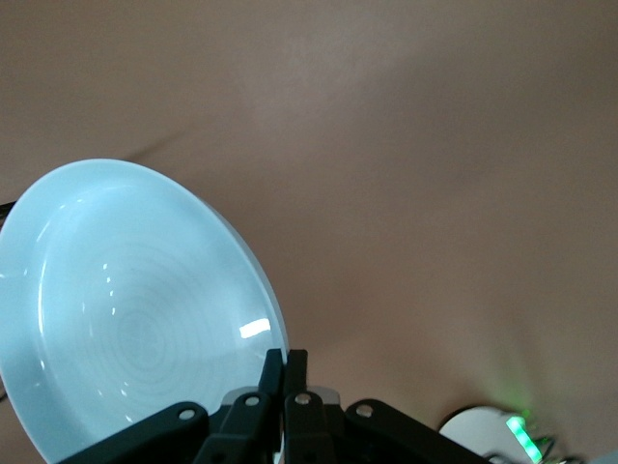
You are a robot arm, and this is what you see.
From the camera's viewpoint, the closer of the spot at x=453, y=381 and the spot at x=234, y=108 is the spot at x=234, y=108.
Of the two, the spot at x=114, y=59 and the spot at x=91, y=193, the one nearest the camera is the spot at x=91, y=193.
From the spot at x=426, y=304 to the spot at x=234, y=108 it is 16.4 inches.
